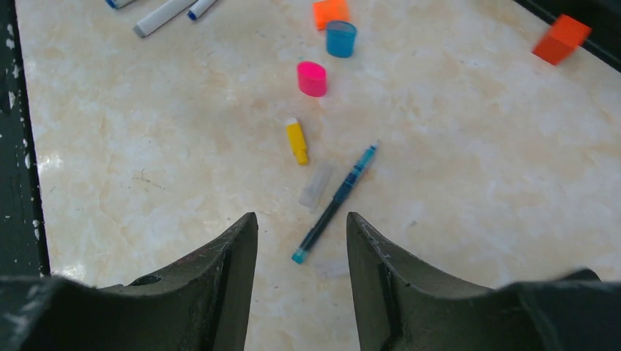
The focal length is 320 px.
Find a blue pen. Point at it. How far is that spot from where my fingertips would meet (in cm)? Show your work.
Where the fingertips would meet: at (302, 221), depth ≈ 14.9 cm
Blue pen: at (298, 257), depth ≈ 25.1 cm
Forward = object depth − fingertip depth = 25.1 − 14.9 = 10.2 cm
Right of the fingertips ≈ -0.6 cm
Down from the fingertips ≈ 4.3 cm
Distance = √(forward² + right² + down²) = √(10.2² + (-0.6)² + 4.3²) = 11.1 cm
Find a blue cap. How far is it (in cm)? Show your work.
Location: (341, 31)
Edges: (340, 57), (342, 21)
Apparent span = √((342 − 340)² + (57 − 21)²) = 36 px
Actual span ≈ 3.0 cm
Distance from the camera = focal length × actual span / apparent span = 320 × 3.0 / 36 = 26.7 cm
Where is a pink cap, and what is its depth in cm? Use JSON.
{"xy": [311, 72], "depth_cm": 25.9}
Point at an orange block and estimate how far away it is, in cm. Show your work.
Location: (567, 33)
Edges: (548, 30), (574, 50)
Apparent span = √((574 − 548)² + (50 − 30)²) = 33 px
Actual span ≈ 2.6 cm
Distance from the camera = focal length × actual span / apparent span = 320 × 2.6 / 33 = 25.2 cm
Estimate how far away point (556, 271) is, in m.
0.249
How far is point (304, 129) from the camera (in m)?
0.281
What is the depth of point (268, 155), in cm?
27.7
